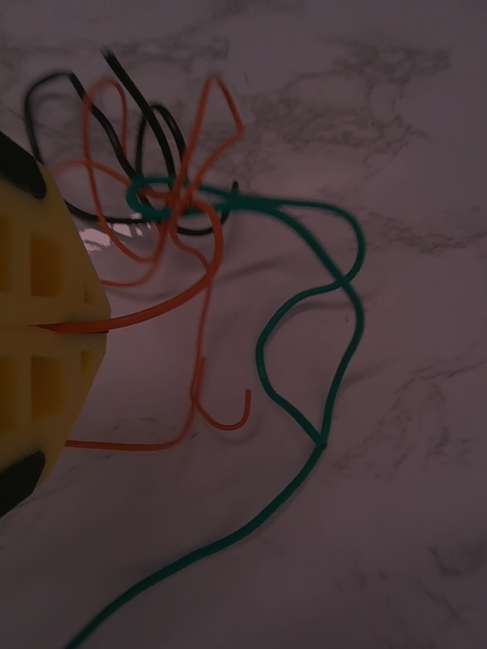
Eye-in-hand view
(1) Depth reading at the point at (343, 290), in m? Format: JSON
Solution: {"estimate_m": 0.165}
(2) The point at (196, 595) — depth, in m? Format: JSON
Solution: {"estimate_m": 0.131}
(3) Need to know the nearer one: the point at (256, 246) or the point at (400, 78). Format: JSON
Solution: {"estimate": "point at (256, 246)"}
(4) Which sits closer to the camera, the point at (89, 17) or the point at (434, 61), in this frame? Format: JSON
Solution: {"estimate": "point at (89, 17)"}
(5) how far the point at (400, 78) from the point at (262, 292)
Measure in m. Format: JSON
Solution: {"estimate_m": 0.135}
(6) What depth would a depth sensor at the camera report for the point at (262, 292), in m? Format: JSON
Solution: {"estimate_m": 0.158}
